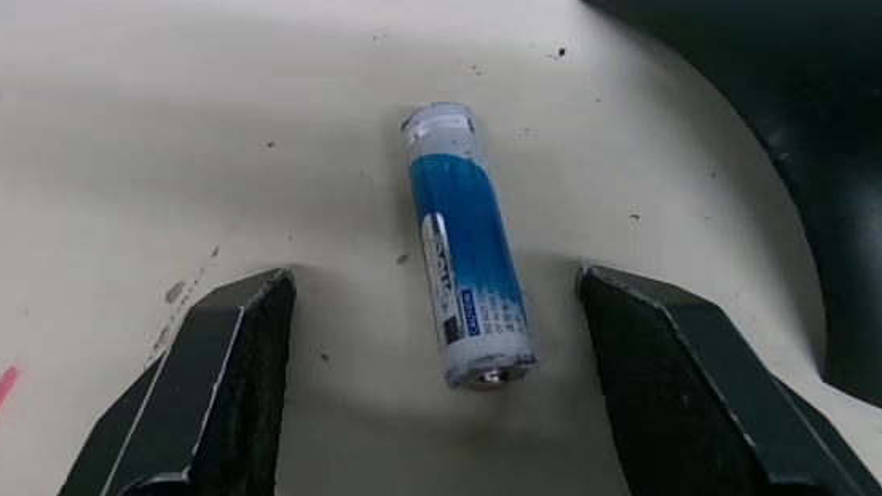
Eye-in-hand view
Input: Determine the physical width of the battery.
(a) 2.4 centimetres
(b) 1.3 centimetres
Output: (b)
